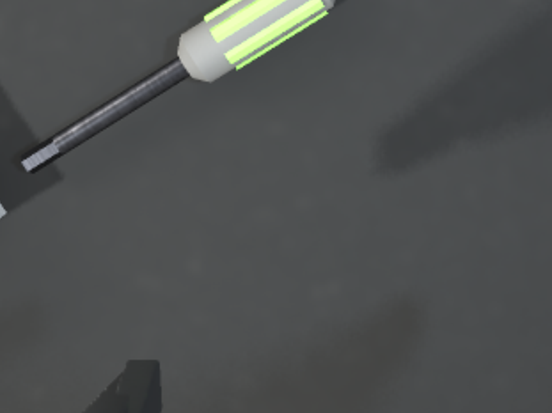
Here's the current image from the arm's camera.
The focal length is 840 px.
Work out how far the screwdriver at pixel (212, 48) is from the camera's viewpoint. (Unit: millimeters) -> 195mm
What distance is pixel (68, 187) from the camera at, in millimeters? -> 218mm
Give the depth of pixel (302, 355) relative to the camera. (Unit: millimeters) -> 230mm
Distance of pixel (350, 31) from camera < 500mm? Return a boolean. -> true
